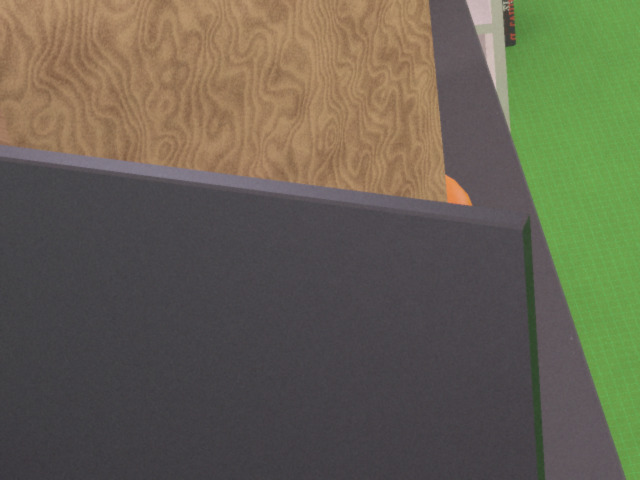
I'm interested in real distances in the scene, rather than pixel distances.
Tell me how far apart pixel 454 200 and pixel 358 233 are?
61.4 centimetres

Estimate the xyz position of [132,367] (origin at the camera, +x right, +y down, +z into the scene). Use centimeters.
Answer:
(-6.6, 4.5, 59.7)

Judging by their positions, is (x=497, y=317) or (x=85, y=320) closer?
(x=497, y=317)

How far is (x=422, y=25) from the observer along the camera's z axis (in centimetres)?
95.7

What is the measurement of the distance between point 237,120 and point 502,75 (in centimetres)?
132.4

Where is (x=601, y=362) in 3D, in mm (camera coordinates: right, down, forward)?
(389, 169, 2352)

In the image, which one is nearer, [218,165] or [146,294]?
[146,294]

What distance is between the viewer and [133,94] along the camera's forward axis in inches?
30.13

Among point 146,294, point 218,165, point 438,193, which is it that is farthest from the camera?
point 438,193

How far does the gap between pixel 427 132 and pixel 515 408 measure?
471 mm

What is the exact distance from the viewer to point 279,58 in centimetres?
85.1

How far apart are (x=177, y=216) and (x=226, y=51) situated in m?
0.283

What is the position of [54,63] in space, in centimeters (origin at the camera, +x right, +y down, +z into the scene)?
(-11.2, -7.4, 71.7)

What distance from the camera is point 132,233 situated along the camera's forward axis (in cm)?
55.5

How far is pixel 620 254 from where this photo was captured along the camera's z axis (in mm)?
2531

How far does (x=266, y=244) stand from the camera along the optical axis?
1.757 feet

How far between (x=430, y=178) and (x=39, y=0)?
1.212 feet

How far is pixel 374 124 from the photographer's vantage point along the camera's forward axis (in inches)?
37.18

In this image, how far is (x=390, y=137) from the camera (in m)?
0.963

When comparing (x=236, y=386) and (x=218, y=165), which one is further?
(x=218, y=165)

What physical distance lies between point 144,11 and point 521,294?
306 mm

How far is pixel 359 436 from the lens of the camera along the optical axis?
1.889ft

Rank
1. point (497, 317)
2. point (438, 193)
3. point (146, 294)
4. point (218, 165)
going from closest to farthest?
point (497, 317), point (146, 294), point (218, 165), point (438, 193)
